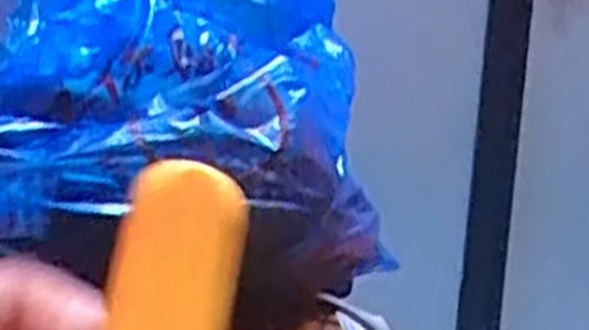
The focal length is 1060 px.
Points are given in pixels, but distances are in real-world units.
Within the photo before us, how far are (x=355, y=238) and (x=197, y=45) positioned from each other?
6.01 inches

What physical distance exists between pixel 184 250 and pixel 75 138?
1.369 ft

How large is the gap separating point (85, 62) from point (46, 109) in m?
0.039

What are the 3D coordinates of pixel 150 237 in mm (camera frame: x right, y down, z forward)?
(-24, 12, 172)

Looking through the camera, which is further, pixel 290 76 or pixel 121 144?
pixel 290 76

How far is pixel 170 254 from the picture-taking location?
170mm

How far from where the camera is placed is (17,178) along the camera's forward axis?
22.25 inches

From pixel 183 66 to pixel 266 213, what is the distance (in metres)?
0.103

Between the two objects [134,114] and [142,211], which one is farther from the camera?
[134,114]

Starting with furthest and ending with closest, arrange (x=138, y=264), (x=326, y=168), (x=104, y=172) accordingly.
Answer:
1. (x=326, y=168)
2. (x=104, y=172)
3. (x=138, y=264)

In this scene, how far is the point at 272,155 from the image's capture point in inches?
23.27

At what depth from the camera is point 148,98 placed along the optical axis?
0.608 meters

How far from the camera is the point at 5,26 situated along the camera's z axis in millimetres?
629

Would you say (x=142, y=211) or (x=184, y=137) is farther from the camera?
(x=184, y=137)

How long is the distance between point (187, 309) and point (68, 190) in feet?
1.348

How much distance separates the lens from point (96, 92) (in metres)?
0.604

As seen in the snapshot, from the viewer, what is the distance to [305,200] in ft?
1.974

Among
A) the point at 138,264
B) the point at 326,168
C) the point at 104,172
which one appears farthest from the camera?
the point at 326,168

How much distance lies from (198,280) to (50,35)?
468 mm

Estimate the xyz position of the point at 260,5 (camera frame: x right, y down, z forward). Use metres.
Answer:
(-0.023, -0.108, 0.712)

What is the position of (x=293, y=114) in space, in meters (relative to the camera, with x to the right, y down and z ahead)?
(0.000, -0.029, 0.601)

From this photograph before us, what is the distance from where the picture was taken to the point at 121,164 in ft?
1.881

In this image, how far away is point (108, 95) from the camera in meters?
0.603
